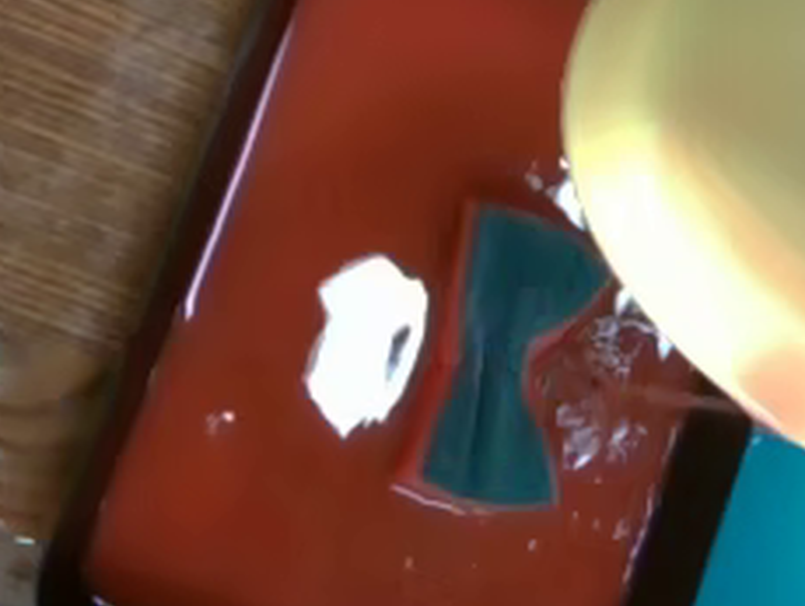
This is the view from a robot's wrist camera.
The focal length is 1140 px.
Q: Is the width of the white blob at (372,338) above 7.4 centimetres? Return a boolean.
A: false
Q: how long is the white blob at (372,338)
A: 5.7 centimetres
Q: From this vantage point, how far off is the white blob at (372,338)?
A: 36.4 centimetres
